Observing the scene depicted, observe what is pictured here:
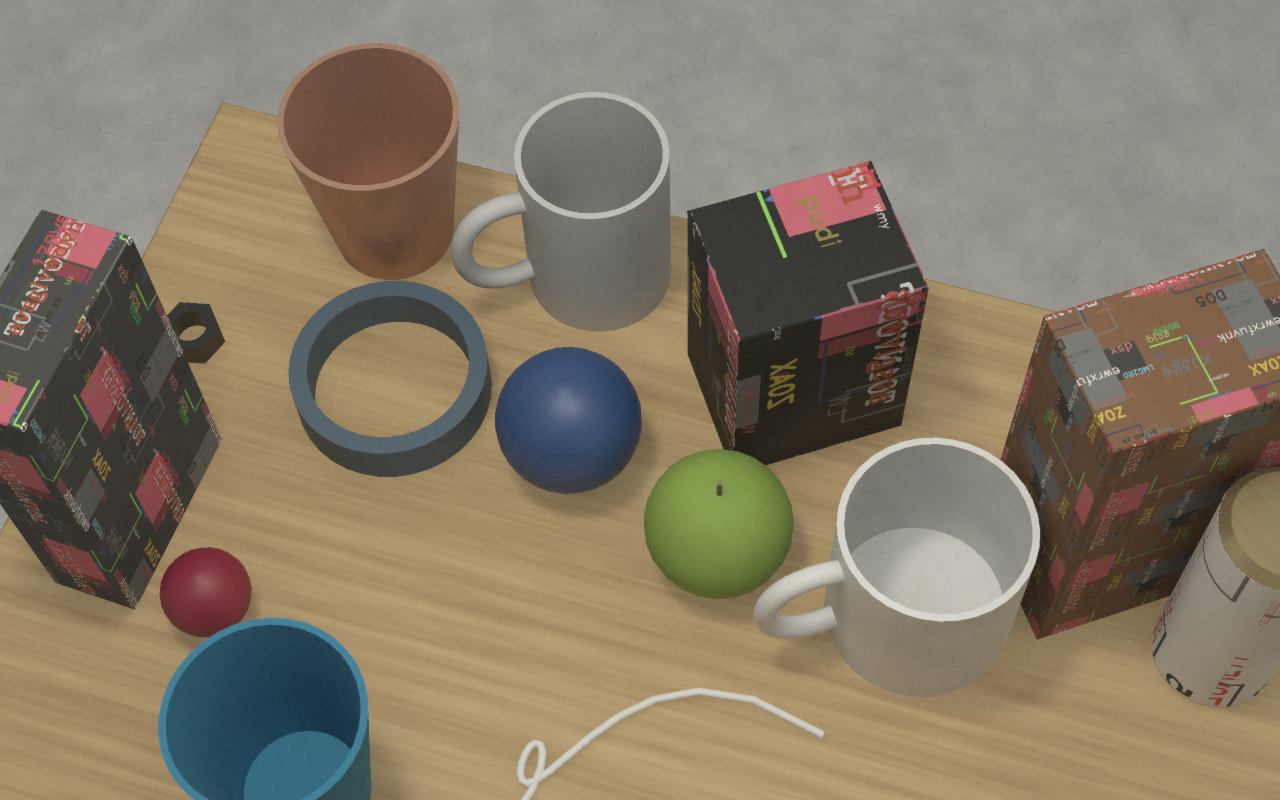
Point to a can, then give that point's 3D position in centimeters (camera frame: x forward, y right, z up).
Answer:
(1227, 601), at (77.5, 23.0, -7.9)

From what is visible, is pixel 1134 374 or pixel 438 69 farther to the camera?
pixel 438 69

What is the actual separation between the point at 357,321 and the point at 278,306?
0.146 ft

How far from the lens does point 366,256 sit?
95.3 centimetres

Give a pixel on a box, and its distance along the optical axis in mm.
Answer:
[1143, 432], 721 mm

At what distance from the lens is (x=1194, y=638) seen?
2.678ft

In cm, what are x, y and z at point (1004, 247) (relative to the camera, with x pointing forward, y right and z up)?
(183.1, 33.7, 14.1)

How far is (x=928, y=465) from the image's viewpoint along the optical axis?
846mm

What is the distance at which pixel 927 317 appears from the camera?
3.146 feet

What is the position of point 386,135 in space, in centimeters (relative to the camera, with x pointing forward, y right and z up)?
(97.2, -12.4, 13.0)

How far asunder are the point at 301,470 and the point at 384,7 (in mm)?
1144

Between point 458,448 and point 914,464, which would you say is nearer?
point 914,464

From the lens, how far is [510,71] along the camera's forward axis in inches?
76.44

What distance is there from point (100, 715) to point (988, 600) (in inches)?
15.58

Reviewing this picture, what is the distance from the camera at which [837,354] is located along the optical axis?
2.784ft

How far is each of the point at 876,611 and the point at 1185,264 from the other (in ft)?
3.641

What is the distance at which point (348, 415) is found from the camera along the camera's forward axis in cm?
94.0

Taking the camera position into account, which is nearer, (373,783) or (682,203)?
(373,783)

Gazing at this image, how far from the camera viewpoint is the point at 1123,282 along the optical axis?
1.810 metres
